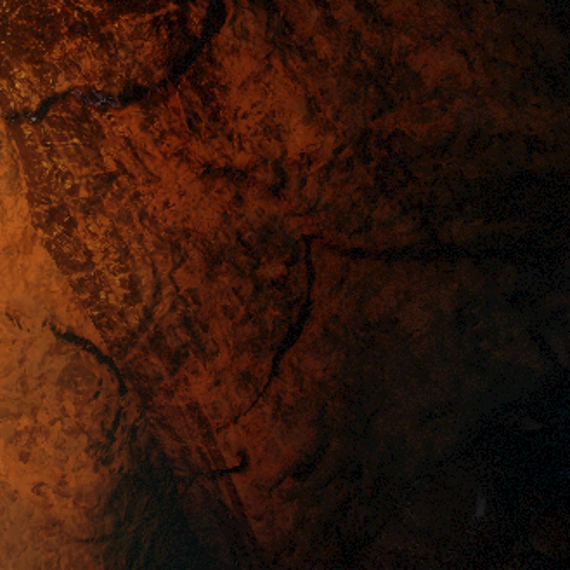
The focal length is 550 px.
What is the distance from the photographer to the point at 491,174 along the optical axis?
11.4 feet

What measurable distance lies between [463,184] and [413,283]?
2.46ft

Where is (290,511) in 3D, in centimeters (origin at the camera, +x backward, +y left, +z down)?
(-369, -1, 140)

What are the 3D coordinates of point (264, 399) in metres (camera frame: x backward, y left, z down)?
(-3.72, 0.15, 0.72)

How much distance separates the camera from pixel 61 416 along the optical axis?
3758mm

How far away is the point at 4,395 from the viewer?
3.82 metres

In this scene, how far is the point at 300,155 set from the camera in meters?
3.31

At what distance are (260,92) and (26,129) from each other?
4.68 ft

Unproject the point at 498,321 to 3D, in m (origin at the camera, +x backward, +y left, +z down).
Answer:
(-4.08, -1.46, 0.22)

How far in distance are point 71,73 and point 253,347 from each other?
203 cm

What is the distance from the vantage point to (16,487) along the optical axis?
12.8 ft

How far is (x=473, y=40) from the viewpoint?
308 cm

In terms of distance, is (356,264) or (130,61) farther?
(356,264)

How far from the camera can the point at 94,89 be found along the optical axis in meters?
2.99

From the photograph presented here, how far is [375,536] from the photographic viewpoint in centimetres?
375

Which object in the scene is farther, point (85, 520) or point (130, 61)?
point (85, 520)

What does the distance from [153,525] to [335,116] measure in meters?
3.09

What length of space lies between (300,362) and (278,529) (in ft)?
3.38

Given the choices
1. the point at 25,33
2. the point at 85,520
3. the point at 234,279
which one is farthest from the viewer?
the point at 85,520

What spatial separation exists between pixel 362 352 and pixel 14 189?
98.7 inches

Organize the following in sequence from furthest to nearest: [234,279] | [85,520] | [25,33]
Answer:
[85,520] → [234,279] → [25,33]

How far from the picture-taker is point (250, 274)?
11.7 feet

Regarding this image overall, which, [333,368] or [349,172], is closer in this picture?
[349,172]
